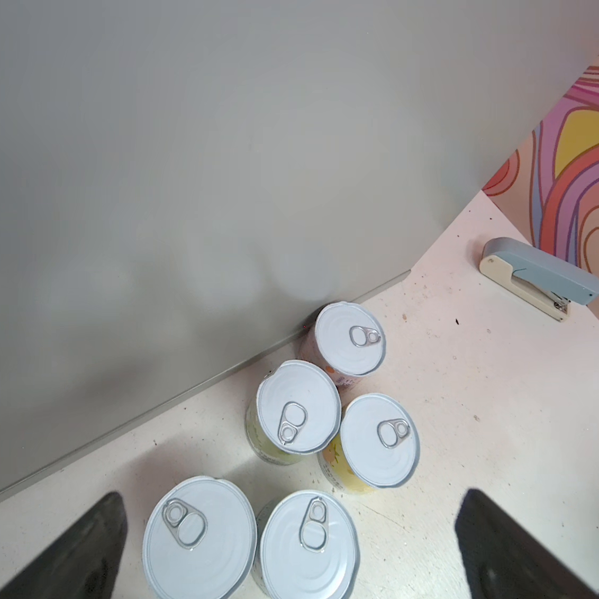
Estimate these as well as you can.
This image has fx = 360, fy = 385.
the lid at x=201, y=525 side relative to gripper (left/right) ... Left.
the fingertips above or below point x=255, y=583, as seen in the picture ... Above.
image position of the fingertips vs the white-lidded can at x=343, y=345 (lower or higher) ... Lower.
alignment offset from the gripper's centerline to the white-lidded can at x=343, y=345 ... Right by 52 mm, down by 91 mm.
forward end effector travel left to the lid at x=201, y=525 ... 95 mm.
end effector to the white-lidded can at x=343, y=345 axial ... 227 mm.
